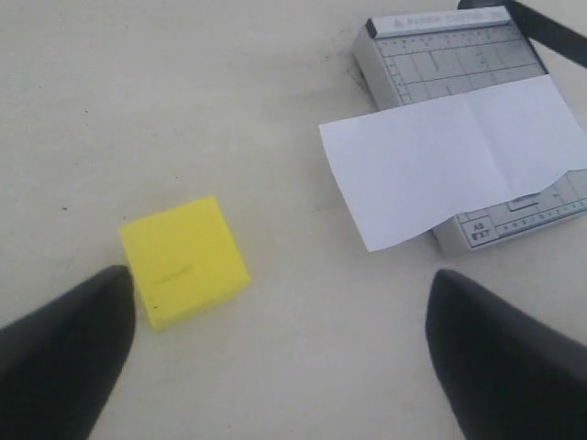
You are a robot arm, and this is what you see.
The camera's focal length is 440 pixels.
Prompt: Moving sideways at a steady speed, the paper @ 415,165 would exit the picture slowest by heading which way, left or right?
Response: Left

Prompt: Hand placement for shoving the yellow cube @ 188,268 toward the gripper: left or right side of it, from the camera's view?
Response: Left

